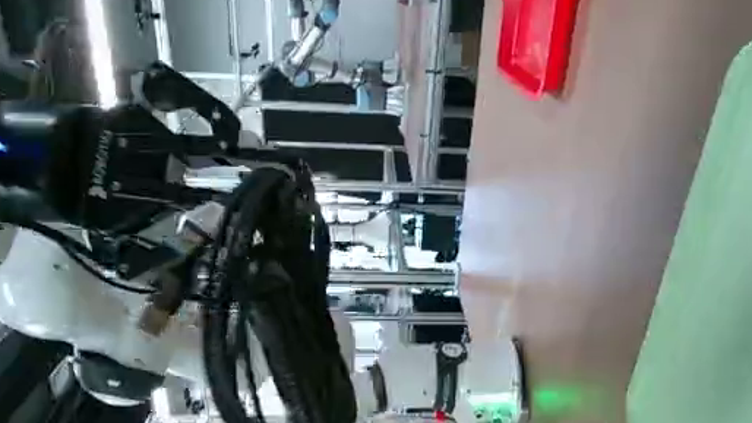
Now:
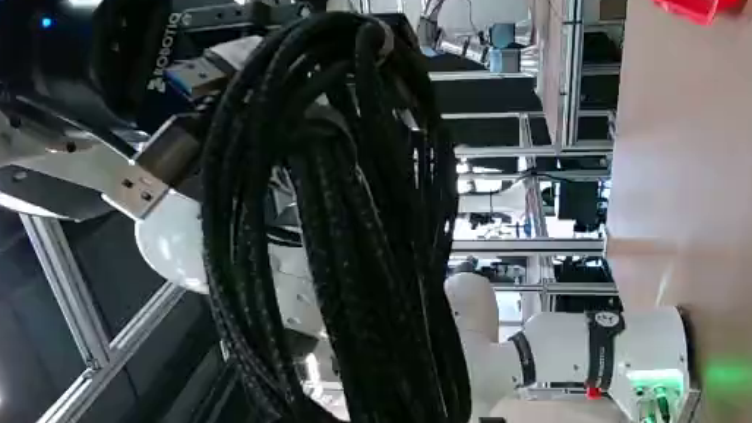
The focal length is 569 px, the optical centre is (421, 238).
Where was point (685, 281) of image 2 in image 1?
[519, 316]
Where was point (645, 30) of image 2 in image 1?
[492, 95]
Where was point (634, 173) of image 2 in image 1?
[481, 216]
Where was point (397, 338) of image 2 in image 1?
moved
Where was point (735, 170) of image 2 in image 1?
[555, 223]
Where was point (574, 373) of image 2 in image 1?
[423, 399]
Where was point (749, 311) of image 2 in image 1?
[564, 342]
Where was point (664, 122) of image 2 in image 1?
[506, 174]
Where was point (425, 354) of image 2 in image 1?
moved
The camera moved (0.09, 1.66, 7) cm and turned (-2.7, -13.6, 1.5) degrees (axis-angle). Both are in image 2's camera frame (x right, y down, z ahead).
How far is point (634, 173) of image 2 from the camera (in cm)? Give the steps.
In image 1: (481, 216)
Lens distortion: small
Corrected for the turn = (481, 216) rotated by (2.7, 13.6, -1.5) degrees = (623, 183)
Shift in x = 623 - 634 = -11 px
Pixels from centre = 623 - 421 = 202 px
Depth = (focal length * move right - pixels from centre * move ahead) / shift = (569 * 0.09 - 202 * 7) / (-11) = (51.21 - 1414) / (-11) = -1362.79 / (-11) = 123.9 cm
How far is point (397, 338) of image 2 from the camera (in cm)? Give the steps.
In image 1: it moved, so can't triangulate
Depth by eye ~ 17.6 cm
